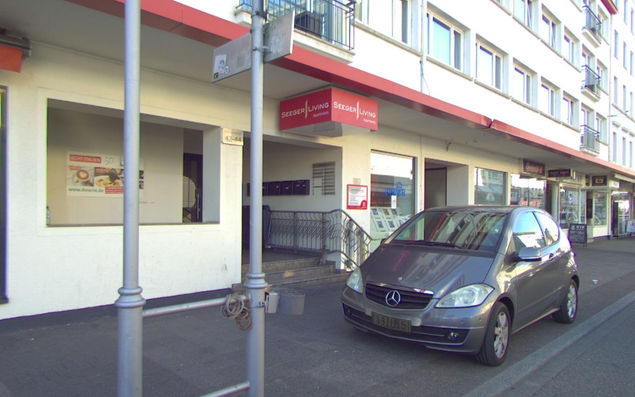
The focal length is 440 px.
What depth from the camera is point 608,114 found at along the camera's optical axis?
26.7m

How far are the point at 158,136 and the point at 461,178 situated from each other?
9259mm

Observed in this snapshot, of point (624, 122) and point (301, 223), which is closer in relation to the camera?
point (301, 223)

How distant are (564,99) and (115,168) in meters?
19.5

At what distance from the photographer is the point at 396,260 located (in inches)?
199

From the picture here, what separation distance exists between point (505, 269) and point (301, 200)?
5.82 metres

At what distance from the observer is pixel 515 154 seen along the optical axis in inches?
632

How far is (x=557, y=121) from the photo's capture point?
19551 millimetres

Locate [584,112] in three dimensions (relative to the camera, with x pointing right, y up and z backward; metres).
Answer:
(12.84, 4.00, -22.56)

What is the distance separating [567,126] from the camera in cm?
2066

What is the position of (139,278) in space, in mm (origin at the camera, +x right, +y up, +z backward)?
(-2472, -1068, -5843)

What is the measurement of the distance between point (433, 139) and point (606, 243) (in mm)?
14338

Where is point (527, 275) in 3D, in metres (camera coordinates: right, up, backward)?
(2.29, -0.82, -5.01)

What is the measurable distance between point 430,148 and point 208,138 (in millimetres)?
6659

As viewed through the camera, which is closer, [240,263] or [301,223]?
[240,263]

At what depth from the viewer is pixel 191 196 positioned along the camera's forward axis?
8812 mm

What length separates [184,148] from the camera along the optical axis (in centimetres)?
860

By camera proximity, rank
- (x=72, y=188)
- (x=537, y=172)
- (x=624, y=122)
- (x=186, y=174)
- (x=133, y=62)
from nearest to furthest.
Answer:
(x=133, y=62), (x=72, y=188), (x=186, y=174), (x=537, y=172), (x=624, y=122)

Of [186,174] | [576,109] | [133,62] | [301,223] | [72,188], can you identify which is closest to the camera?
[133,62]

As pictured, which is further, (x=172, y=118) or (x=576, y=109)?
(x=576, y=109)

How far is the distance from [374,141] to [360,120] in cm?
269

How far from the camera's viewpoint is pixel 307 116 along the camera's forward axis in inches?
283

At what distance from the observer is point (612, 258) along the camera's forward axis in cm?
1498
